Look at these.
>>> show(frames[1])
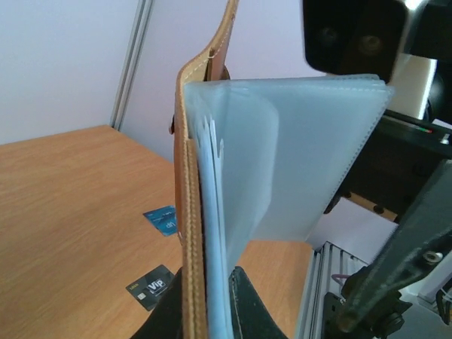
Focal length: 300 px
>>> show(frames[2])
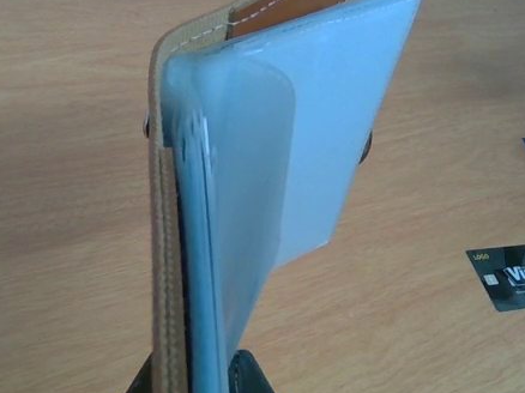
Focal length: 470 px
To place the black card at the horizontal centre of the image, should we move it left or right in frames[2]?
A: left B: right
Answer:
A
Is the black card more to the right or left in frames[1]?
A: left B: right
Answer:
A
